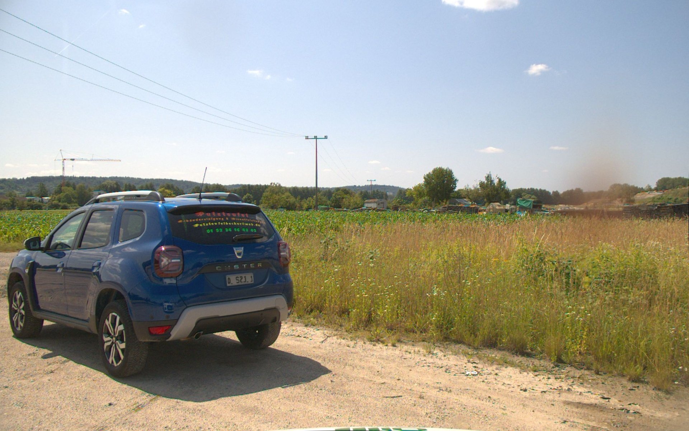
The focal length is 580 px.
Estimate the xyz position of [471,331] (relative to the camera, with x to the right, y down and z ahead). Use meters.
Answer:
(1.43, 1.34, 6.83)

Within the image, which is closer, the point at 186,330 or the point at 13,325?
the point at 186,330

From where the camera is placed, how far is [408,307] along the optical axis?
7535 millimetres

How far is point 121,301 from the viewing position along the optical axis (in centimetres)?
540

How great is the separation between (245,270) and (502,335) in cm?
311

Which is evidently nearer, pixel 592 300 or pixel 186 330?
pixel 186 330

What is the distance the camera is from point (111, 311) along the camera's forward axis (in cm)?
529

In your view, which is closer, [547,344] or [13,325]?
[547,344]

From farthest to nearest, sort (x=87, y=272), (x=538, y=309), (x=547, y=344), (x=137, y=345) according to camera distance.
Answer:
(x=538, y=309), (x=547, y=344), (x=87, y=272), (x=137, y=345)

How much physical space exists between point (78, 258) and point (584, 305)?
5640 mm

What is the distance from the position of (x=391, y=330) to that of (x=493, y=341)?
4.07 feet

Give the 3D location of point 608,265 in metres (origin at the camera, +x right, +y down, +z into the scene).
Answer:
(3.10, 0.62, 6.95)

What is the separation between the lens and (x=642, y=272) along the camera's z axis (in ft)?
24.7

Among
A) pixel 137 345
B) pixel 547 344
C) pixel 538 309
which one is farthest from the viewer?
pixel 538 309

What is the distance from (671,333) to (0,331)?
7983mm

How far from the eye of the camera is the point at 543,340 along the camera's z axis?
21.4 feet

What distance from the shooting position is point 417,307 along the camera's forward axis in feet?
24.6

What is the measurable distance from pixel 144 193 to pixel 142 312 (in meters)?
1.25

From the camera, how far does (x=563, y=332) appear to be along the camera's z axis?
20.6 feet

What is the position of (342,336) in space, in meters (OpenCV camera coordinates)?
(-0.10, 1.47, 7.19)

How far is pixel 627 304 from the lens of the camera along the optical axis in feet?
21.3

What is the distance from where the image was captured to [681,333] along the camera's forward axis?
217 inches

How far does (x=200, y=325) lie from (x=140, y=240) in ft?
3.02
